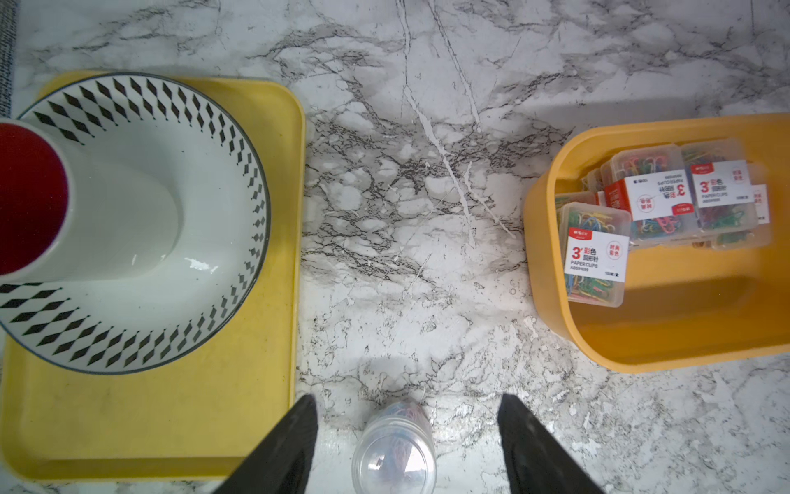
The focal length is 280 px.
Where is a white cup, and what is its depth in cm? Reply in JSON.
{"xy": [113, 239], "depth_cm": 17.1}
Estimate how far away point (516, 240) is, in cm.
25.1
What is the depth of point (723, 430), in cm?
25.3
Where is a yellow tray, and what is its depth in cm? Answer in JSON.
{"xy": [700, 311], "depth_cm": 25.4}
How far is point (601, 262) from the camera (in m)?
0.202
